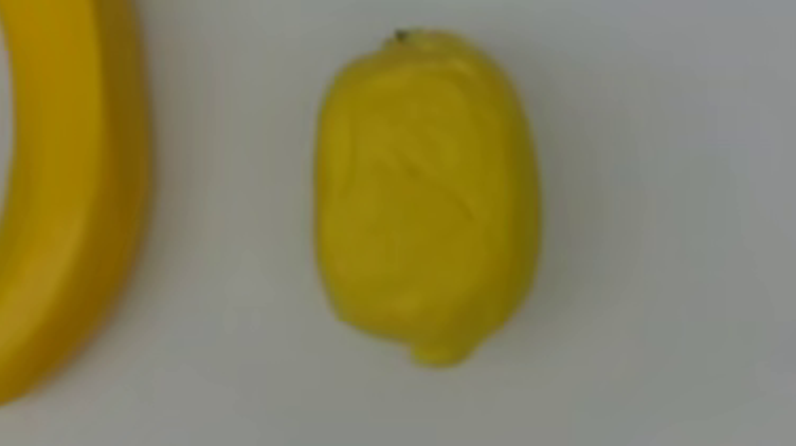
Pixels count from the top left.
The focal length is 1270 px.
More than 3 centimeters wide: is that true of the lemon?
Yep
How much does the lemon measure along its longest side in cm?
Roughly 9 centimeters at its longest.
